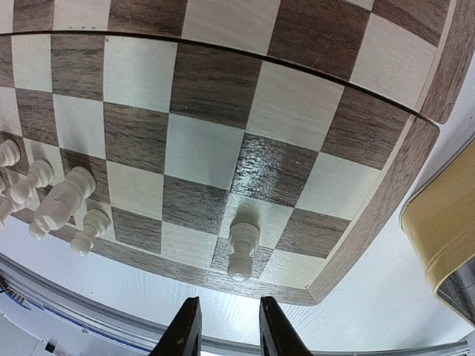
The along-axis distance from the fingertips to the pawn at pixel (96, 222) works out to 1.7 inches.
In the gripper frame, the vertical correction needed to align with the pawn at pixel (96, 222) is 0.4 inches up.
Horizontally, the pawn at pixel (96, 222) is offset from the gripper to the left.
